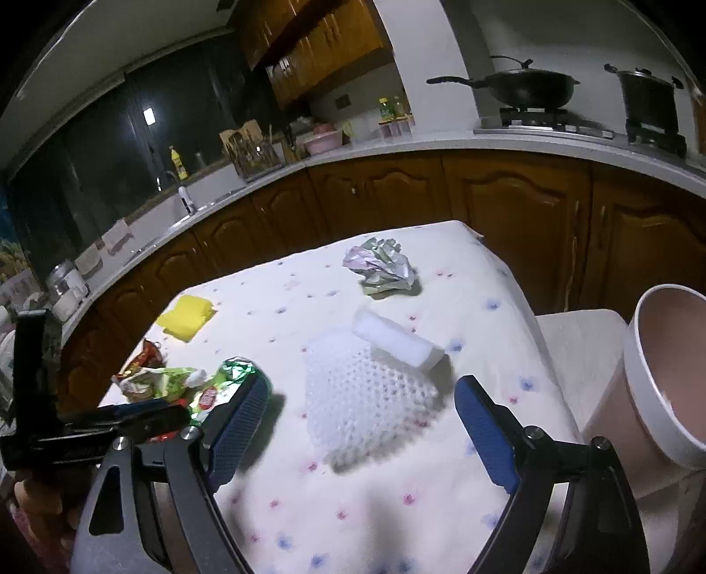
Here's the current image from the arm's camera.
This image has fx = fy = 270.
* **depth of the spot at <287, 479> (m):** 0.172
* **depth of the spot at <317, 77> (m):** 1.188
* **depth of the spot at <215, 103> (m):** 1.426
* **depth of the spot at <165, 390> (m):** 0.254
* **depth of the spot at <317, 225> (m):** 1.525
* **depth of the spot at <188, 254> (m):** 1.174
